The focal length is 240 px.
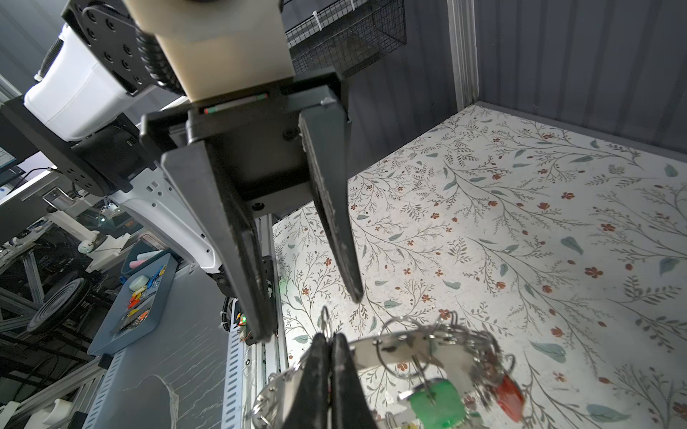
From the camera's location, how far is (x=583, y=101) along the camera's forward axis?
1.644 ft

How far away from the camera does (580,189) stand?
0.412 m

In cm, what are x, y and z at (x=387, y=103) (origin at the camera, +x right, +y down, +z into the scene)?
(17.2, -30.4, 73.8)

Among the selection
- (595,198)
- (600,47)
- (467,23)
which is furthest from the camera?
(467,23)

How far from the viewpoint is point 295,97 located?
0.116 meters

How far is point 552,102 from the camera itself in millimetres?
558

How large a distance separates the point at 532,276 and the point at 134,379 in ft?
2.703

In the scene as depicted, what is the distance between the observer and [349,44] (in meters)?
0.585

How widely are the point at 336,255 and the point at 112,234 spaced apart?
4.749 feet

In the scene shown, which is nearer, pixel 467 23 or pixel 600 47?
pixel 600 47

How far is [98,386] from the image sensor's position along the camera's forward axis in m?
0.586

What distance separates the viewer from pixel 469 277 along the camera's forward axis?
1.286 ft

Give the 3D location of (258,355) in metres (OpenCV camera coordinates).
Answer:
(-0.139, 0.263, 0.459)

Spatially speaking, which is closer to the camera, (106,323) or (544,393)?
(544,393)

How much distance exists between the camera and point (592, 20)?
42.9 cm

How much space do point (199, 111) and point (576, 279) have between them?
47.4cm

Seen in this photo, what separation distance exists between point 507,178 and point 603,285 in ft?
0.770
